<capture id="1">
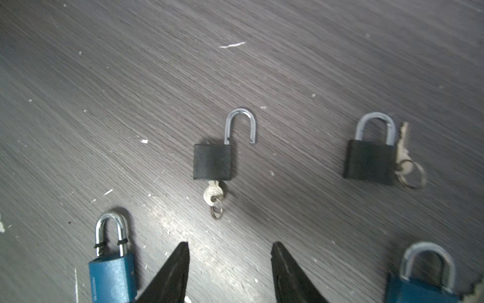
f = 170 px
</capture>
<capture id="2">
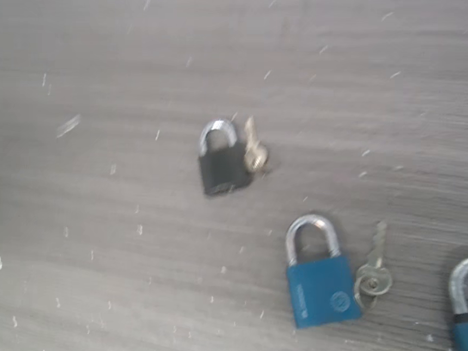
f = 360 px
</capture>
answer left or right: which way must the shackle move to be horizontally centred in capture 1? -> Left.
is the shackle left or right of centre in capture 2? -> Right.
